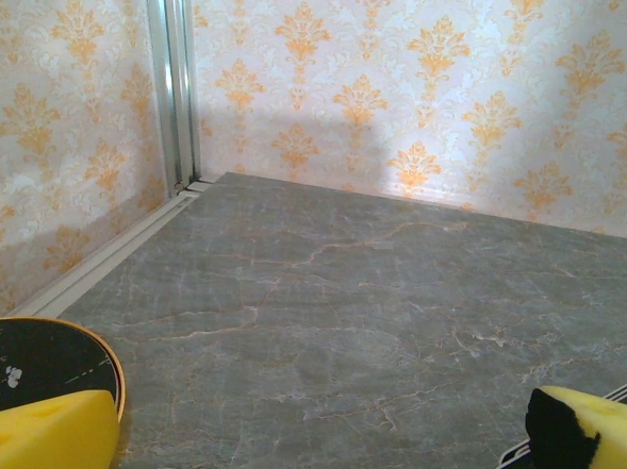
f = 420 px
Question: If I wanted my jaws lined up with the black gold-rimmed disc at pixel (37, 363), how far would I slide sideways?
A. left by 15.0 cm
B. right by 15.0 cm
Answer: A. left by 15.0 cm

